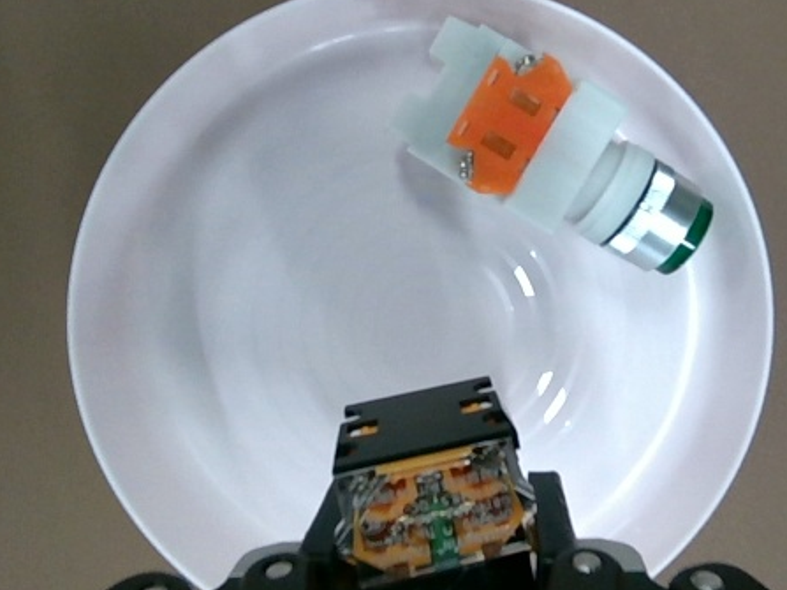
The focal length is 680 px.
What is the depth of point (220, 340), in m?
0.190
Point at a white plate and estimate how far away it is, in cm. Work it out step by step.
Position in the image: (279, 270)
Endpoints: (69, 291), (766, 266)
Span in the image = √((766 − 69)² + (291 − 266)²) = 697 px
True span ≈ 18.1 cm
Distance from the camera = focal length × true span ÷ span in the image = 680 × 18.1 ÷ 697 = 17.7 cm
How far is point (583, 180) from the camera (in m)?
0.166
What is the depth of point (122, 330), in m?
0.183
